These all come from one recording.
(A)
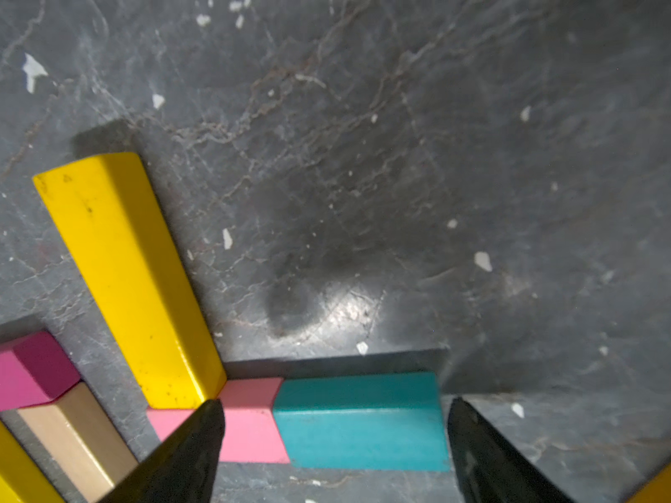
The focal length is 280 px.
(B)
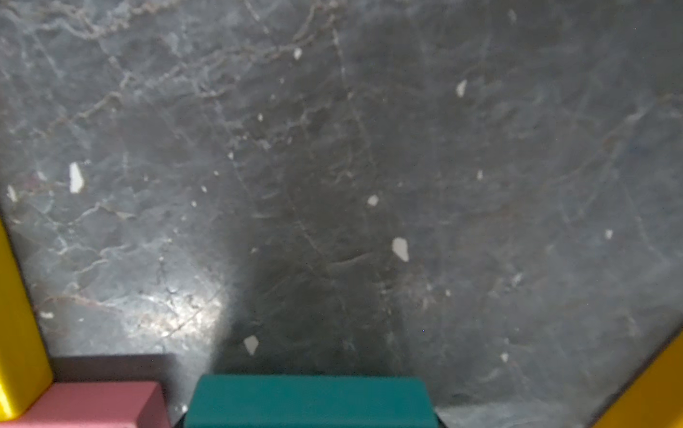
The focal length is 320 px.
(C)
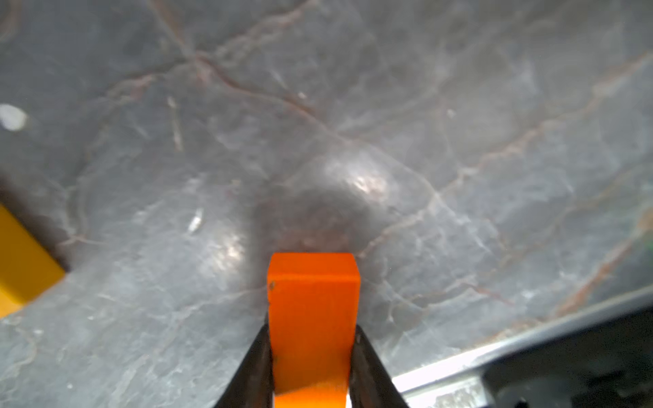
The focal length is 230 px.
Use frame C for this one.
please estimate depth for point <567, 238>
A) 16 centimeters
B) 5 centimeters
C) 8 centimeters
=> C
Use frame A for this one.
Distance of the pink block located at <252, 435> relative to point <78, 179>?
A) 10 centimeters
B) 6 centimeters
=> A
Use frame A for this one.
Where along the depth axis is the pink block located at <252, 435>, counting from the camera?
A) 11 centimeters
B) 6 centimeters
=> A
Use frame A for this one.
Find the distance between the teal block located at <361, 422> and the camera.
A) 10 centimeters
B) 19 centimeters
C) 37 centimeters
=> A
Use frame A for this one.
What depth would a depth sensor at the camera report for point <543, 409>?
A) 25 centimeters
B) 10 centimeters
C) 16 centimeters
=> B
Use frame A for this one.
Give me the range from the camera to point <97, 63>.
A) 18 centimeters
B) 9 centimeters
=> B
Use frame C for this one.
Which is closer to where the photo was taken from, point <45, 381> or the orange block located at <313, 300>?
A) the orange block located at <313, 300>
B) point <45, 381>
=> A
